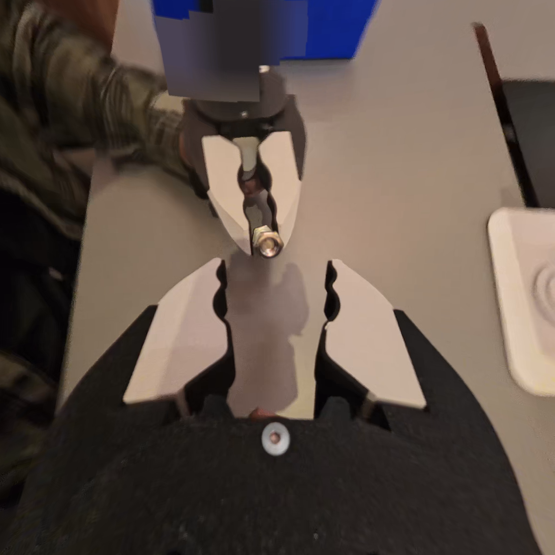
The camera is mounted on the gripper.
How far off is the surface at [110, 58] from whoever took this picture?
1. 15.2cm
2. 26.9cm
2.
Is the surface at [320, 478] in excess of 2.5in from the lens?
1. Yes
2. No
2.
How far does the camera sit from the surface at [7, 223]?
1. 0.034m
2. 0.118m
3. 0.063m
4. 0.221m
4.
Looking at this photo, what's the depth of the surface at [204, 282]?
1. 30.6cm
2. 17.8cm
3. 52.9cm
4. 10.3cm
4.
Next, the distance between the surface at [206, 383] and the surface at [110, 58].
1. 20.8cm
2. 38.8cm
2.
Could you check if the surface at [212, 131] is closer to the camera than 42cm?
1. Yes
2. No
1.
